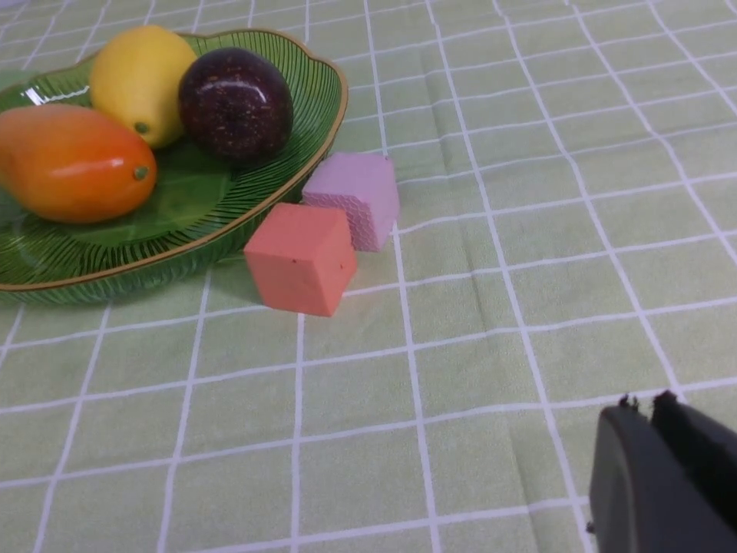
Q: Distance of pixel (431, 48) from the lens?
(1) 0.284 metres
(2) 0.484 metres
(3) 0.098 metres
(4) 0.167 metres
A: 2
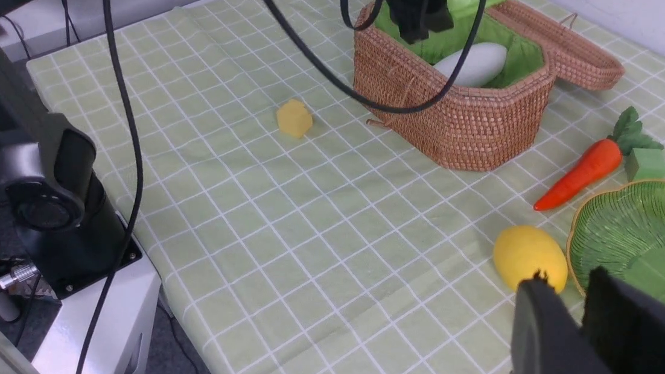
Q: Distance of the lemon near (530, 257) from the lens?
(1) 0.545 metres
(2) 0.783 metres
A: 1
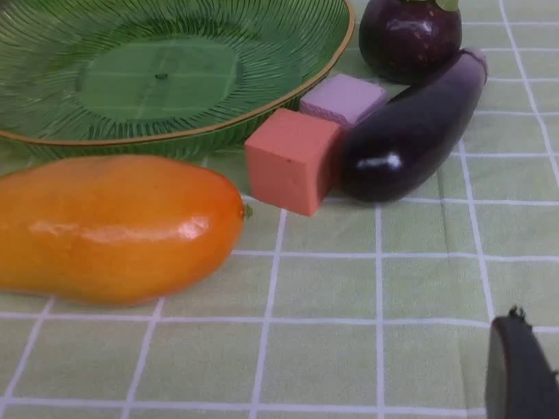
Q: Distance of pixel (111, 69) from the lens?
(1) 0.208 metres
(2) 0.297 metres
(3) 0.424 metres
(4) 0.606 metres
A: 3
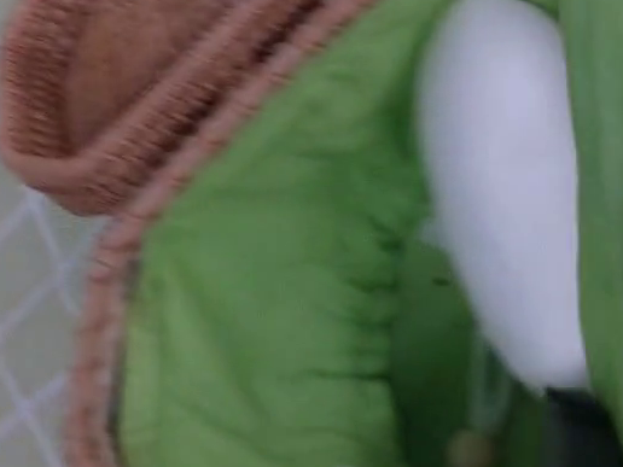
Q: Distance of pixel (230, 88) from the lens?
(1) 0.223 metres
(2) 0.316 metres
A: 2
